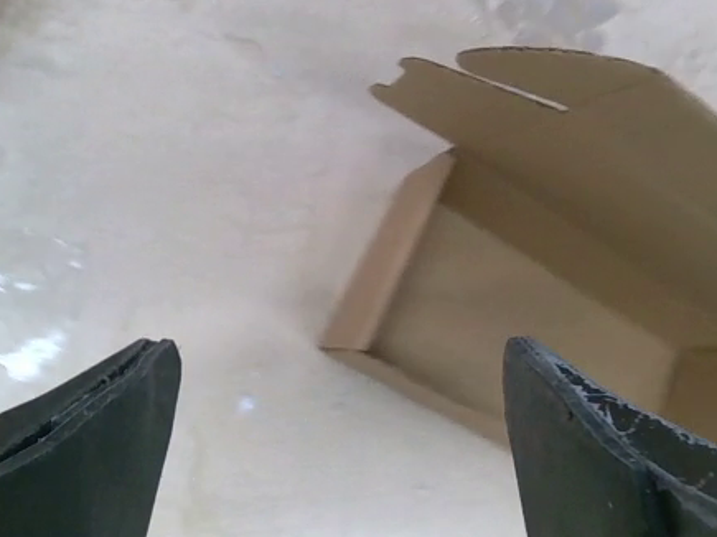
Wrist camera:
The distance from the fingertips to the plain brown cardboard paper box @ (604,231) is 189 millimetres.
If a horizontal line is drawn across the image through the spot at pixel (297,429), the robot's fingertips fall above it.
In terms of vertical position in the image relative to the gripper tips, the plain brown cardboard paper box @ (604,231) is further up.
